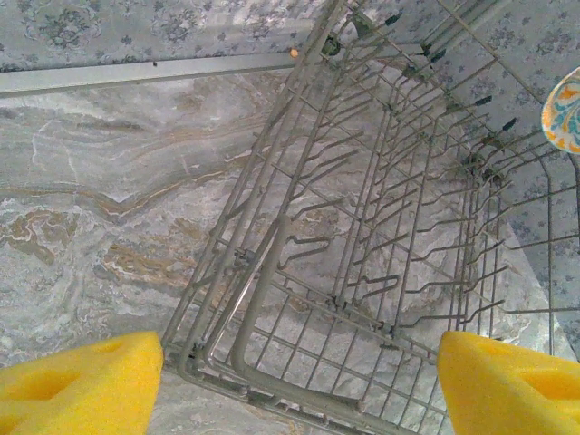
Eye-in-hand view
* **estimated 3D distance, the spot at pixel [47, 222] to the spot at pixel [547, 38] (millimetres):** 768
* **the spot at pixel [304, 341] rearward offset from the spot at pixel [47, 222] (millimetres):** 85
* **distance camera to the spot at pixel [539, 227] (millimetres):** 690
